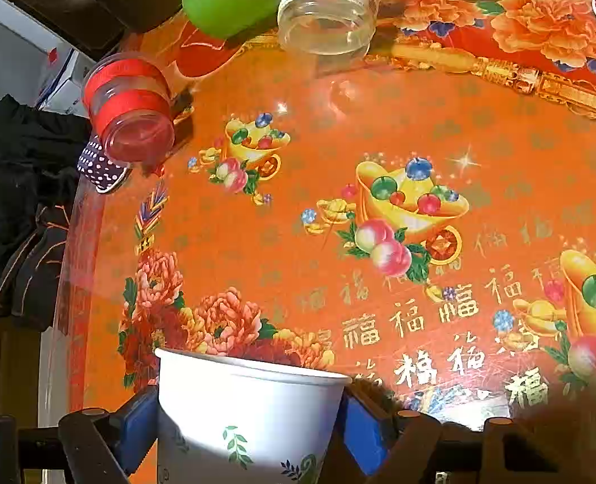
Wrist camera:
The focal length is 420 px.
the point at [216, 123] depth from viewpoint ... 11.4 inches
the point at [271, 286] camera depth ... 8.2 inches
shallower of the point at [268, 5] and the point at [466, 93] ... the point at [466, 93]
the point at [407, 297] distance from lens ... 6.7 inches
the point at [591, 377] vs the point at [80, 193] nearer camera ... the point at [591, 377]
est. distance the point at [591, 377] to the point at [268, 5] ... 12.0 inches
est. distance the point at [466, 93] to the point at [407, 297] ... 4.3 inches
